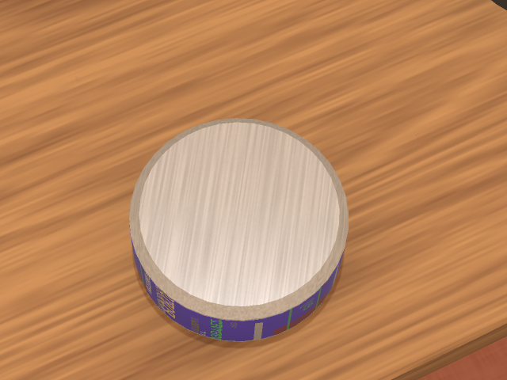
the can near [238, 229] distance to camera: 18.6 in
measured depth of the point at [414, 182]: 20.5 in
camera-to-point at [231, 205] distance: 18.7 in
